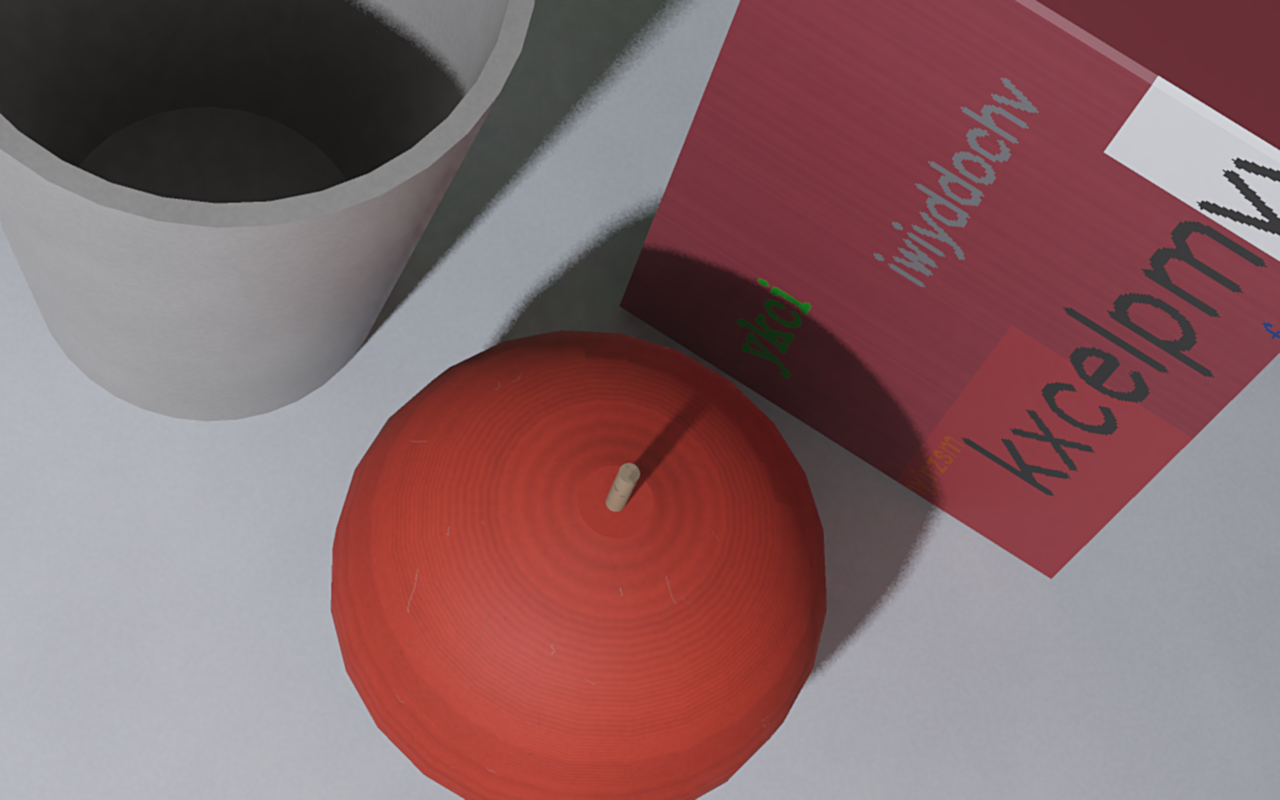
(1) Give the depth of point (890, 470) relative to the camera.
Solution: 0.388 metres
(2) How far from the camera would you say point (1187, 224) is?
Solution: 0.298 metres
(3) Which has the larger distance to the camera, point (583, 695) or point (824, 323)?
Solution: point (824, 323)
